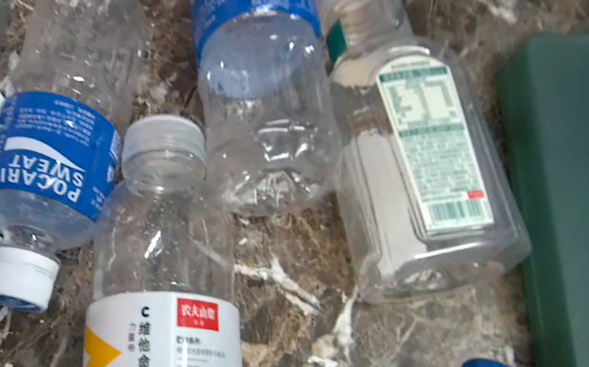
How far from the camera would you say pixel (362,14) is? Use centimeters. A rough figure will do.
28 cm.
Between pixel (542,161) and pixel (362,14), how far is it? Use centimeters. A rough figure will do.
11 cm.
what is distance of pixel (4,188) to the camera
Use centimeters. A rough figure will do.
20 cm.
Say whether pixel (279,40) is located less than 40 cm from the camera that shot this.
Yes.
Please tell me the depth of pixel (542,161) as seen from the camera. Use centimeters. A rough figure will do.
28 cm.
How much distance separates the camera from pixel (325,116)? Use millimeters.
240 mm.
